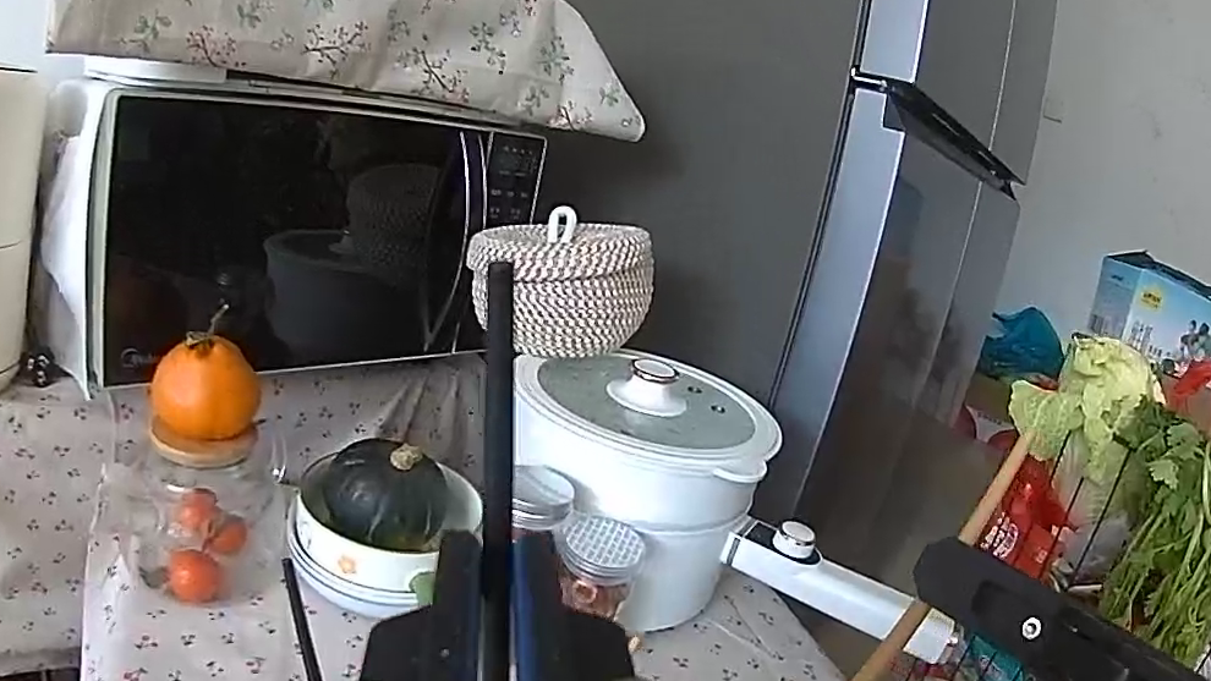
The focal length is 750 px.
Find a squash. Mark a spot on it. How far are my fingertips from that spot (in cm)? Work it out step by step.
Where the fingertips would meet: at (492, 560), depth ≈ 13.1 cm
Squash: at (388, 498), depth ≈ 55.8 cm
Ahead = object depth − fingertip depth = 55.8 − 13.1 = 42.7 cm
Right of the fingertips ≈ -7.9 cm
Down from the fingertips ≈ 6.6 cm
Total distance = √(ahead² + right² + down²) = √(42.7² + (-7.9)² + 6.6²) = 43.9 cm
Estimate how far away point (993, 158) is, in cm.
92.7
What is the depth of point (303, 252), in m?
0.645
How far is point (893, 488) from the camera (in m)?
1.128
